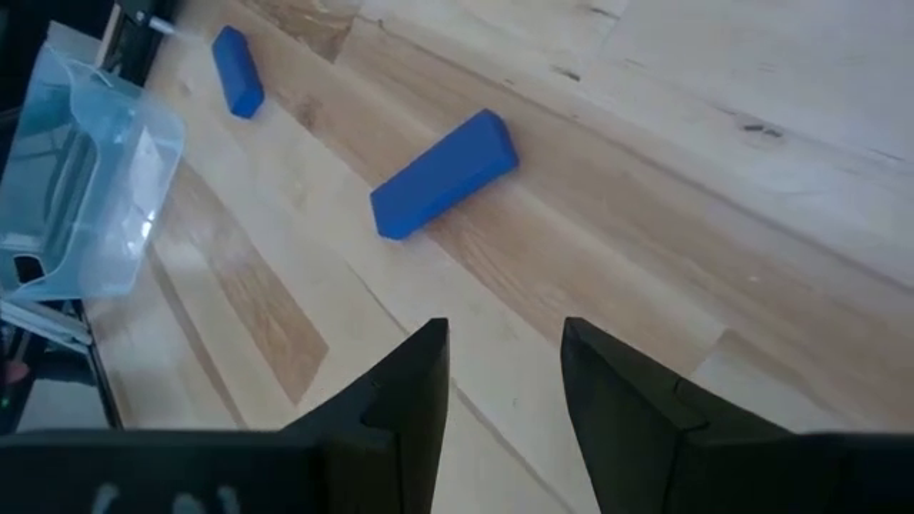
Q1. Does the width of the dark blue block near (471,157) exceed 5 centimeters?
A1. no

